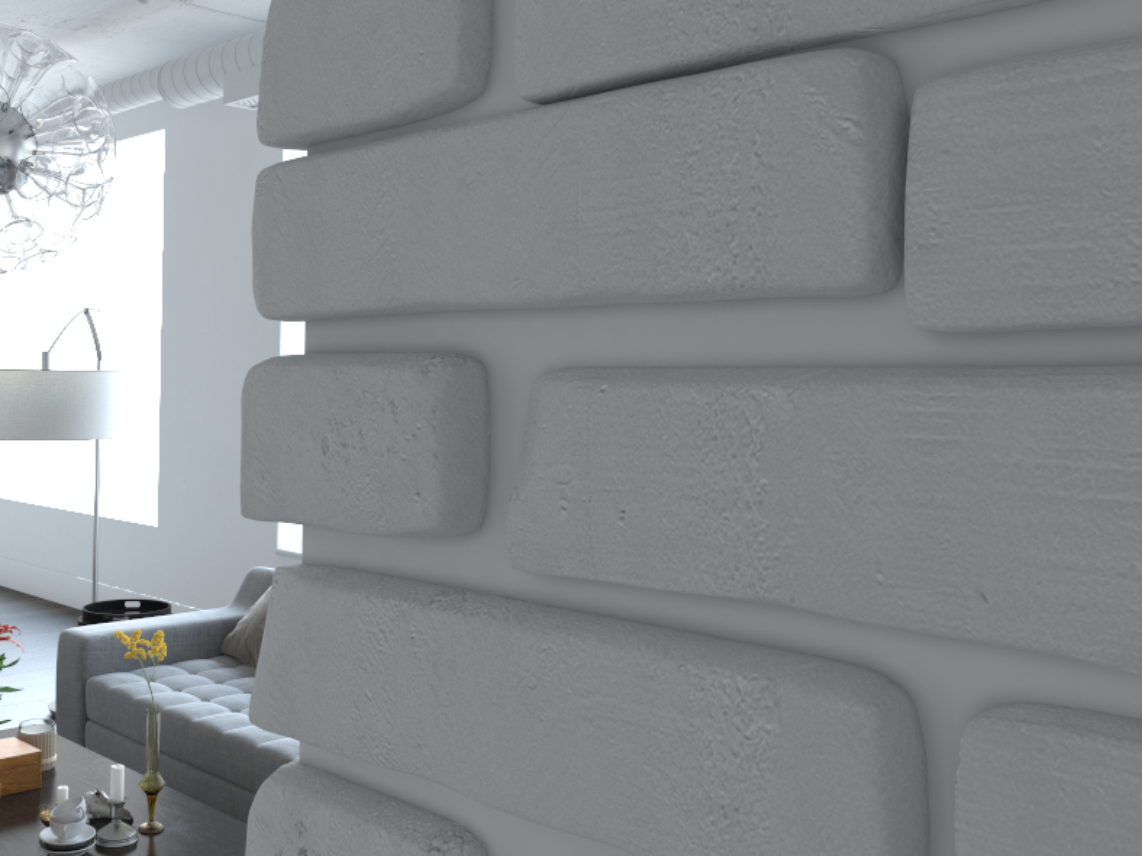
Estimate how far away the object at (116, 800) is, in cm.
290.9
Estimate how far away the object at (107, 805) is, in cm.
304.9
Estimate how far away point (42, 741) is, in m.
3.39
